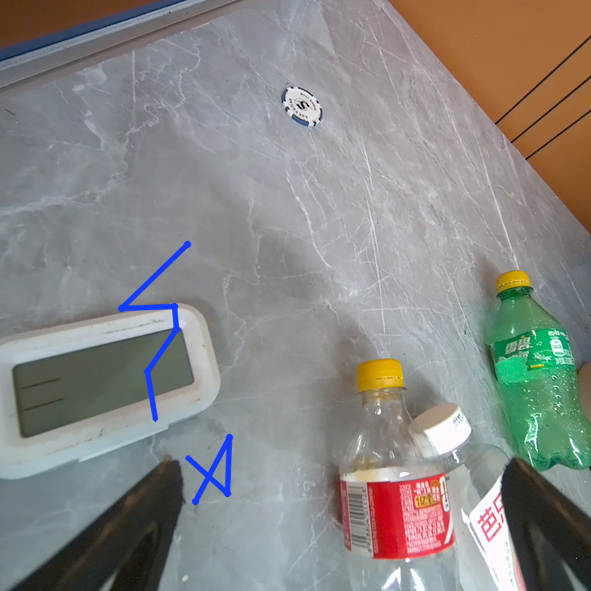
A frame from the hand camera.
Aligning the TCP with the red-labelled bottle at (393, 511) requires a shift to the right.
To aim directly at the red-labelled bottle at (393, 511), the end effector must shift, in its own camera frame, down.
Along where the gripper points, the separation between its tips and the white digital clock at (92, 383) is 5.4 cm.
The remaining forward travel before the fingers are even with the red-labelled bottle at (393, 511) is 4.1 cm.
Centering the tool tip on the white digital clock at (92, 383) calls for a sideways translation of 10.9 cm to the left.
